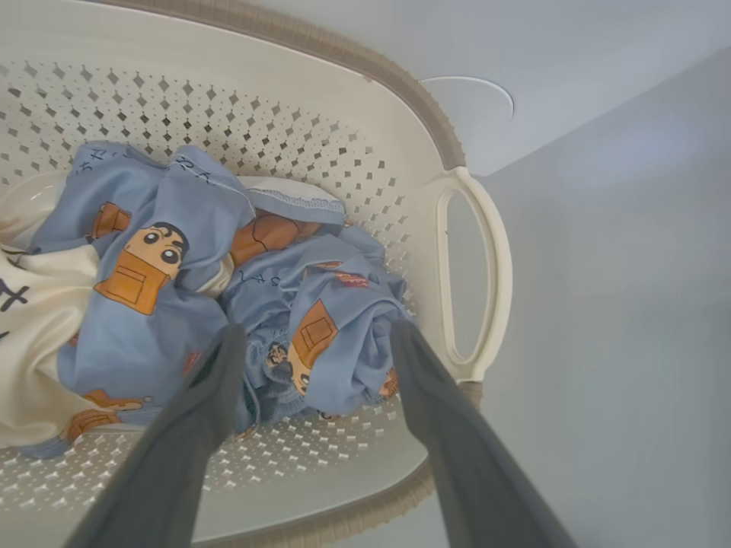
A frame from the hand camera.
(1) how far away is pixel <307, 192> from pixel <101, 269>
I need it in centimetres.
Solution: 14.1cm
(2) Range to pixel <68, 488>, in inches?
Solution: 6.2in
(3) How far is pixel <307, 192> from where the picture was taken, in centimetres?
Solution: 26.9cm
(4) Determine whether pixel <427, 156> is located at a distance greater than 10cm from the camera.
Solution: yes
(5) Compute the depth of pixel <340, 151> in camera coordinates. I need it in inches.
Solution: 9.6in
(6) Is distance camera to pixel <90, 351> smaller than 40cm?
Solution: yes
